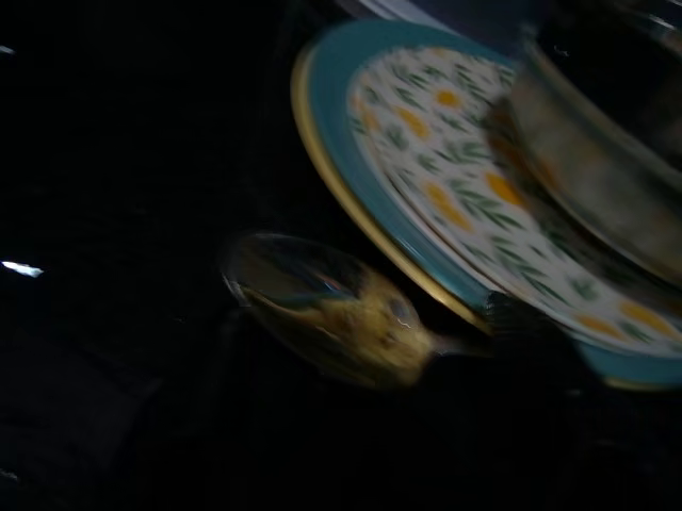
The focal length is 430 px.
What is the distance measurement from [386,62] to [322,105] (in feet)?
0.208

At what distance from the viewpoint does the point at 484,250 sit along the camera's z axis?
5.32 inches

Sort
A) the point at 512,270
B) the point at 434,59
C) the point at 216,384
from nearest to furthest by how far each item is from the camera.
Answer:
the point at 216,384, the point at 512,270, the point at 434,59

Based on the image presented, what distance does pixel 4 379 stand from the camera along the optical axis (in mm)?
93

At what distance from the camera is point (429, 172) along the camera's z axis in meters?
0.152

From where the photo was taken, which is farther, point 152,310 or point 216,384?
point 152,310

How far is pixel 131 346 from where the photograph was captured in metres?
0.107

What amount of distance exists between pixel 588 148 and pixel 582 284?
1.94 inches

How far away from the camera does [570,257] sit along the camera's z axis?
154 millimetres

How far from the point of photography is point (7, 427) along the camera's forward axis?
89mm

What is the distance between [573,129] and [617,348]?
8.0 centimetres

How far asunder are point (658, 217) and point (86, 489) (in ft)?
0.583

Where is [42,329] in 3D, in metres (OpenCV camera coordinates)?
(-0.073, 0.018, 0.102)

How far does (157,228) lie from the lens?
0.132 metres

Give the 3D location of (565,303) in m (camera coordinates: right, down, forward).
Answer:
(0.073, 0.015, 0.135)

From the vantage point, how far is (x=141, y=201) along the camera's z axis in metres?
0.137
